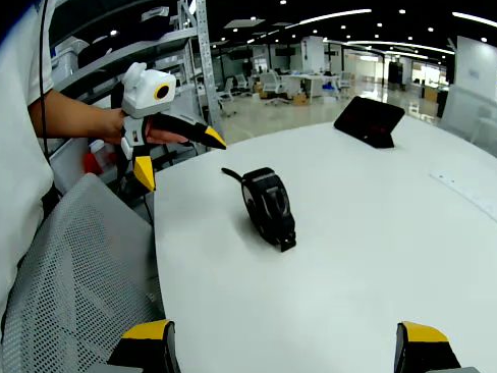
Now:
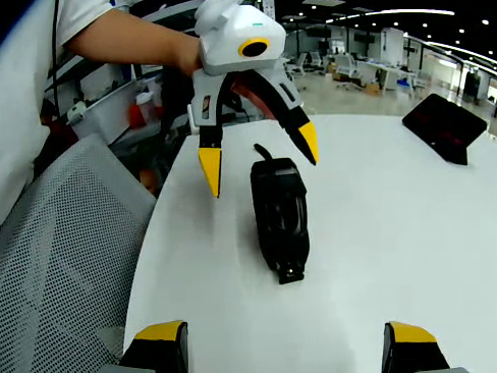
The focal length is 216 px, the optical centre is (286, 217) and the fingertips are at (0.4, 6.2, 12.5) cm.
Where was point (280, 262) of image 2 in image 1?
[278, 237]
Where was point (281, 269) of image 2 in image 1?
[281, 241]
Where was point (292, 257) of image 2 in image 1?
[285, 230]
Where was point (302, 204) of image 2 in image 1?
[284, 193]
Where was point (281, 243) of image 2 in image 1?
[276, 223]
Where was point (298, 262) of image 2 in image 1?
[290, 233]
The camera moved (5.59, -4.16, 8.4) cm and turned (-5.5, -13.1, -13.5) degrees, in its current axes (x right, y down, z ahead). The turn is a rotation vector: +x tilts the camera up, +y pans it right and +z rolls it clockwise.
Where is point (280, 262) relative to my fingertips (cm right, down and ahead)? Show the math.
In image 1: (278, 237)
Lens distortion: small
Without the rotation = (278, 237) rotated by (5.5, 13.1, 13.5) degrees = (325, 220)
Shift in x = 325 - 280 = 45 px
Pixels from centre = 325 - 286 = 39 px
Depth = (focal length × move right - pixels from centre × move ahead) / shift = (216 × 5.59 - 39 × 8.4) / 45 = (1207.44 - 327.6) / 45 = 879.84 / 45 = 19.6 cm
Right of the camera = (x - centre x) × depth / focal length = (280 - 286) × 19.6 / 216 = -0.5 cm
Down from the camera = (y - centre y) × depth / focal length = (262 - 217) × 19.6 / 216 = 4.1 cm
From the fingertips = (right, down, depth) - fingertips = (-0.5, 4.1, 19.6) - (0.4, 6.2, 12.5) = (-0.9, -2.1, 7.1) cm
Is that point where the fingertips would close? no
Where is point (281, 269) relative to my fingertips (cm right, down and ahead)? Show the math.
In image 1: (281, 241)
Lens distortion: small
Without the rotation = (281, 241) rotated by (5.5, 13.1, 13.5) degrees = (327, 225)
Shift in x = 327 - 281 = 46 px
Pixels from centre = 327 - 286 = 41 px
Depth = (focal length × move right - pixels from centre × move ahead) / shift = (216 × 5.59 - 41 × 8.4) / 46 = (1207.44 - 344.4) / 46 = 863.04 / 46 = 18.8 cm
Right of the camera = (x - centre x) × depth / focal length = (281 - 286) × 18.8 / 216 = -0.4 cm
Down from the camera = (y - centre y) × depth / focal length = (269 - 217) × 18.8 / 216 = 4.5 cm
From the fingertips = (right, down, depth) - fingertips = (-0.4, 4.5, 18.8) - (0.4, 6.2, 12.5) = (-0.8, -1.7, 6.3) cm
Is that point where the fingertips would close? no
